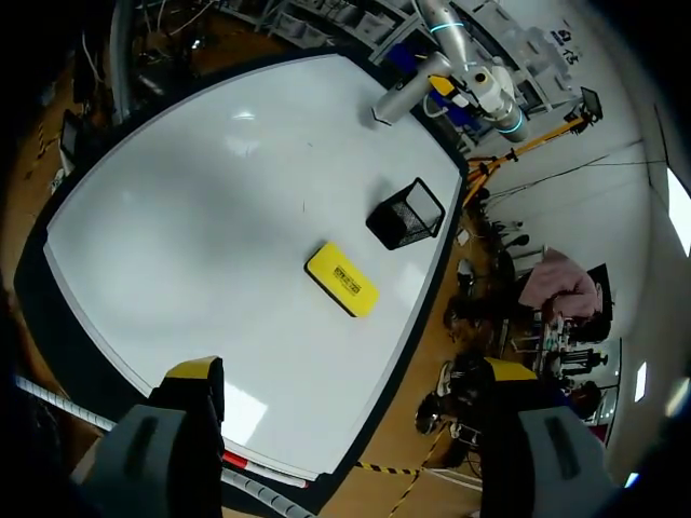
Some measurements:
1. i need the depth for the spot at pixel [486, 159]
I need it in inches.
66.7 inches.
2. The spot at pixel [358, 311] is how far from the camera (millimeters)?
308 millimeters.
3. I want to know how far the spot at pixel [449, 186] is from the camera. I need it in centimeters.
58.9 centimeters.
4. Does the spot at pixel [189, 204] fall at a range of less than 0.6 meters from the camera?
Yes.
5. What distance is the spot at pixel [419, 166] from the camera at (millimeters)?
524 millimeters.
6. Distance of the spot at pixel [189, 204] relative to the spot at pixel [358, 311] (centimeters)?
27.4 centimeters.
